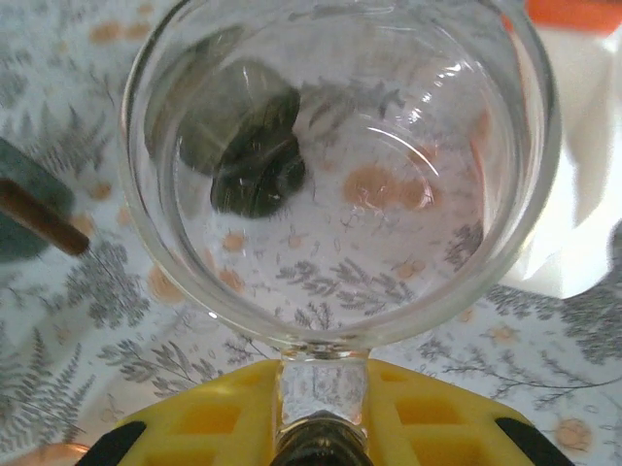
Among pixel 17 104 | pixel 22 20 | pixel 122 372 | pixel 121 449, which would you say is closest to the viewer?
pixel 121 449

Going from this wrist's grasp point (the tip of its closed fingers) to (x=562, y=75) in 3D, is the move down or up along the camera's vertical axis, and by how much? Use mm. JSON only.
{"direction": "up", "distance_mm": 118}

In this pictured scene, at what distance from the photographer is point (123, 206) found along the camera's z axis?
1.090 feet

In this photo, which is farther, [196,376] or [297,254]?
[297,254]

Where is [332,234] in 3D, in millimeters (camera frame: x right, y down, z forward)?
(15, 1, 301)

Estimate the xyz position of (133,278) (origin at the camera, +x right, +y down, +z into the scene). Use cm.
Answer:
(-14.4, 3.6, 30.2)

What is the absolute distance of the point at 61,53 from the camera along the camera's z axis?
42.7cm

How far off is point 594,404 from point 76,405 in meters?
0.345

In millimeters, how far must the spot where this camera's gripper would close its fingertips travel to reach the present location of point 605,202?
193

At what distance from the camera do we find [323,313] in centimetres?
27.6

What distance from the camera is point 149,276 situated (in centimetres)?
30.2

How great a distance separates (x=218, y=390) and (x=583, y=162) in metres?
0.209

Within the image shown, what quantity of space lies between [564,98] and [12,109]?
49.7cm

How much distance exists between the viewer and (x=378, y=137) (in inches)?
13.14

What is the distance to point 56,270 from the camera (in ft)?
1.024

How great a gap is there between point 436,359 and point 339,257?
99mm

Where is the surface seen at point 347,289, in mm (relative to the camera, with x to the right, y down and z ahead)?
(25, 42, 281)

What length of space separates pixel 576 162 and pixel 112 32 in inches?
18.97

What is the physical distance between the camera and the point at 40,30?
1.473 ft

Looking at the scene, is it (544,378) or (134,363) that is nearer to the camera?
(544,378)

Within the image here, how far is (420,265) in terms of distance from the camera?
0.283 meters

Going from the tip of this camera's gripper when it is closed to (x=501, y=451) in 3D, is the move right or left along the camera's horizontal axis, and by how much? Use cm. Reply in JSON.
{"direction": "right", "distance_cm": 2.7}

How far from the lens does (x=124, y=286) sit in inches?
11.79

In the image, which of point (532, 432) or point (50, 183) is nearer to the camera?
point (532, 432)

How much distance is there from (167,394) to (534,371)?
0.248 meters

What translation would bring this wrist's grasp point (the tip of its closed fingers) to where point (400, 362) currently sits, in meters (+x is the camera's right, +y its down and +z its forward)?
(0.058, 0.053, 0.163)

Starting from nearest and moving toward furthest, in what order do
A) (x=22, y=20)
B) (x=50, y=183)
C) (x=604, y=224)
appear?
(x=604, y=224) → (x=50, y=183) → (x=22, y=20)
